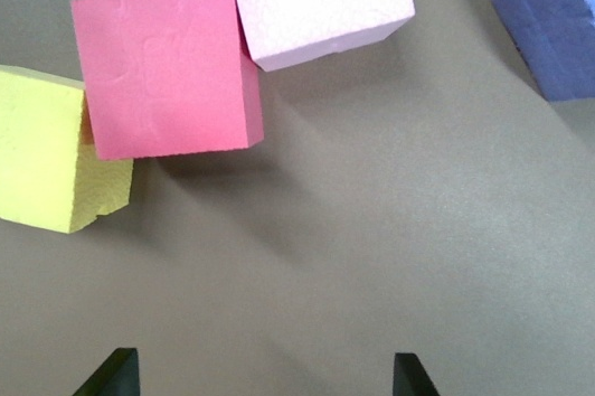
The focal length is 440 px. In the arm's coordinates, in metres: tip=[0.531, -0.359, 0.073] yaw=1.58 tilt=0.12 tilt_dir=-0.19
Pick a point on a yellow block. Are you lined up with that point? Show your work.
Yellow block: pixel (16, 160)
Going straight down, the gripper lands at: (279, 292)
Error right in the image ≈ -0.098 m
Error up in the image ≈ 0.081 m
Image right, in the arm's axes = (cos(yaw), sin(yaw)) = (cos(1.58), sin(1.58)) = (-0.009, 1.000)
Image up, in the arm's axes = (-sin(yaw), cos(yaw)) = (-1.000, -0.009)
Move = error right · image right + error up · image up = -0.098 · (-0.009, 1.000) + 0.081 · (-1.000, -0.009) = (-0.080, -0.099) m
Target = tip + move = (0.531, -0.359) + (-0.080, -0.099) = (0.451, -0.458) m
Length of the move = √((-0.080)² + (-0.099)²) = 0.127 m
Lined up (within 0.02 m)? 0.127 ≥ 0.02, so no
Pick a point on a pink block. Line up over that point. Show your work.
Pink block: pixel (170, 74)
Going straight down, the gripper lands at: (279, 292)
Error right in the image ≈ -0.034 m
Error up in the image ≈ 0.111 m
Image right, in the arm's axes = (cos(yaw), sin(yaw)) = (cos(1.58), sin(1.58)) = (-0.009, 1.000)
Image up, in the arm's axes = (-sin(yaw), cos(yaw)) = (-1.000, -0.009)
Move = error right · image right + error up · image up = -0.034 · (-0.009, 1.000) + 0.111 · (-1.000, -0.009) = (-0.111, -0.035) m
Target = tip + move = (0.531, -0.359) + (-0.111, -0.035) = (0.420, -0.394) m
Length of the move = √((-0.111)² + (-0.035)²) = 0.116 m
Lined up before the move (within 0.02 m)? 0.116 ≥ 0.02, so no
